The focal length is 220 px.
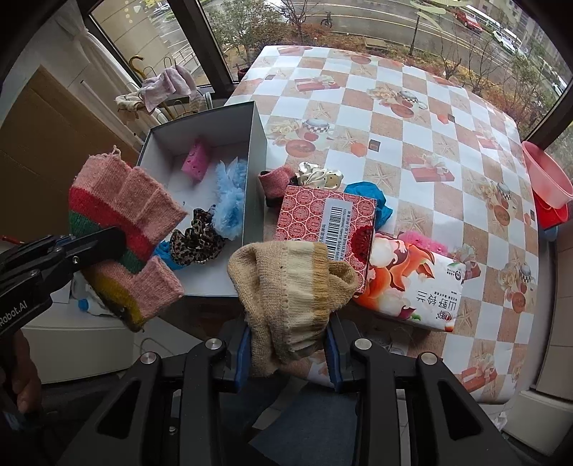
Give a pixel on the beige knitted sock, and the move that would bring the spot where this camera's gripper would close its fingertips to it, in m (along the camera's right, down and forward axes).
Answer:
[290,287], offset (0.000, -0.020, -0.042)

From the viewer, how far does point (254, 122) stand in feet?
0.91

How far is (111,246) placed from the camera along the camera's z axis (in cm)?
10.5

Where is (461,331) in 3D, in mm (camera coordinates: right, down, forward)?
(275, 137, 254)

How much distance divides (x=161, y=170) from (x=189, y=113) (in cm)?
93.1

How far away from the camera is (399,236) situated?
0.27m

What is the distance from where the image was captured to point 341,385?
65 mm

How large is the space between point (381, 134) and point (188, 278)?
16.63 inches

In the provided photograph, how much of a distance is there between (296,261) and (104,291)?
132mm

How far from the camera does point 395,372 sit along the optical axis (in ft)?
0.21

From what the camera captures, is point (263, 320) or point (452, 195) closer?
point (263, 320)

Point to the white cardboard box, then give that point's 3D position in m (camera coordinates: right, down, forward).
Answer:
(256, 125), at (-0.048, -0.177, 0.292)

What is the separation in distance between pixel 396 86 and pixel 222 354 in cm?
57.8

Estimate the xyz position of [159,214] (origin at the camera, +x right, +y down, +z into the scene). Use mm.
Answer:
(-79, -19, 118)

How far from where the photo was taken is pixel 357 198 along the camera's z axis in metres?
0.17

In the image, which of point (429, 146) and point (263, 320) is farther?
point (429, 146)

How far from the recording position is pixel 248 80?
0.43 m

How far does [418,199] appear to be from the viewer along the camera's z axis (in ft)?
1.03

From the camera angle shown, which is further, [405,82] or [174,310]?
[405,82]
